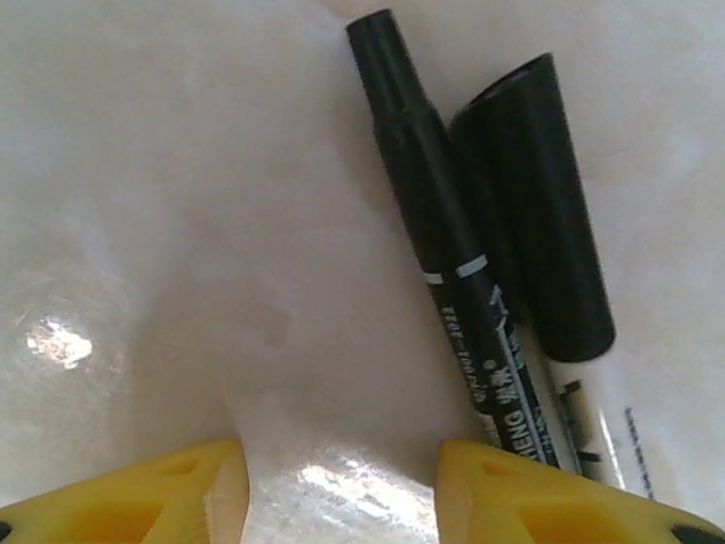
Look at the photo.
measured distance the slim black marker at (x=439, y=254) to point (x=579, y=219) (centimetres) = 2
distance camera to the thicker black-capped marker at (x=539, y=223) (centimetres) = 8
the slim black marker at (x=439, y=254) depth estimate (centimetres) = 8
d(point (x=490, y=531), point (x=277, y=31)) (centimetres) = 7
depth at point (x=293, y=401) (centimetres) = 9
viewer distance to point (x=579, y=219) (centimetres) = 8
additional distance point (x=420, y=298) beyond point (x=490, y=531) (centimetres) = 2
